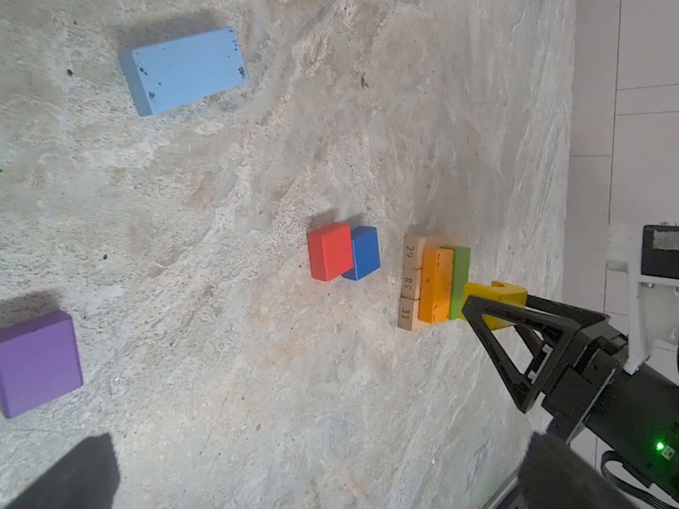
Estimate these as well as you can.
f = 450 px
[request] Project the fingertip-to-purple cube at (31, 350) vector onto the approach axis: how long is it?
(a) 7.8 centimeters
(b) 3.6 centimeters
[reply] (a)
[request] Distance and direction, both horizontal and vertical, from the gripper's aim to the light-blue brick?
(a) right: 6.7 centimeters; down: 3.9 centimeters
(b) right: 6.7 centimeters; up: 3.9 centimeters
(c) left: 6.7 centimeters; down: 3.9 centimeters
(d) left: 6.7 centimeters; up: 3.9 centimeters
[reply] (d)
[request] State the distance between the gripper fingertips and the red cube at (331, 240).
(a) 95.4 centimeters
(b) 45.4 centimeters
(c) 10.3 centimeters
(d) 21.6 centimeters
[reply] (d)
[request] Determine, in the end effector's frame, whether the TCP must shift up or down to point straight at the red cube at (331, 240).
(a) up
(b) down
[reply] (b)
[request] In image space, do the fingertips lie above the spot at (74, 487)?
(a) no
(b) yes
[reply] (b)
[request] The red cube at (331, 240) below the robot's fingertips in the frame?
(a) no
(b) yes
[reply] (a)
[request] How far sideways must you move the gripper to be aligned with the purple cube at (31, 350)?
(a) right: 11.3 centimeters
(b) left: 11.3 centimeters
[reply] (b)
